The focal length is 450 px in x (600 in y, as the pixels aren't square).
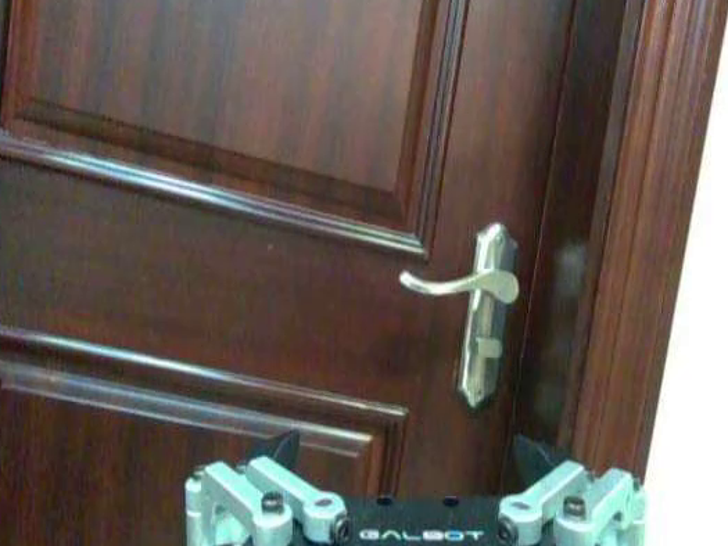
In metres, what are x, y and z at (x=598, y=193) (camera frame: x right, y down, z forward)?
(0.207, -0.053, 0.386)

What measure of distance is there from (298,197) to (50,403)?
0.938ft

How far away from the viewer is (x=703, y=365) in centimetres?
38.9

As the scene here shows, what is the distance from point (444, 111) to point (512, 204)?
0.334ft

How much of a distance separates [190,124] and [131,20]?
0.089 metres

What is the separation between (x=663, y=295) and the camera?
0.359 metres

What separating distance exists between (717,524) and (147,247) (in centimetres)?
57.9

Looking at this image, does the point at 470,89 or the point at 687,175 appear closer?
the point at 687,175

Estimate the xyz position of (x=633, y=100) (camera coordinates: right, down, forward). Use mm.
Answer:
(226, -108, 367)

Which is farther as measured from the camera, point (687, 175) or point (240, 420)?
point (240, 420)

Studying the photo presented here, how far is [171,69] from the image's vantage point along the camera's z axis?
444 mm

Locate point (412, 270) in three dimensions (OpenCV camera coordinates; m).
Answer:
(0.051, -0.001, 0.463)

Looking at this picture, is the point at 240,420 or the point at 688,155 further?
the point at 240,420

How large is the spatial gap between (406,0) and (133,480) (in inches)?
17.90

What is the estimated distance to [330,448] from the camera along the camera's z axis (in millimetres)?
467

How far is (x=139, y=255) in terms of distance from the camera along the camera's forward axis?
447 mm

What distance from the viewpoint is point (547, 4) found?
18.19 inches

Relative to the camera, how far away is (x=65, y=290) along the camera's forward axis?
17.48 inches

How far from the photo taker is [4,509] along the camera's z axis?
1.472 feet

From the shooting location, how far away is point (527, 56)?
46.3 centimetres

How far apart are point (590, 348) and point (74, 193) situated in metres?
0.486
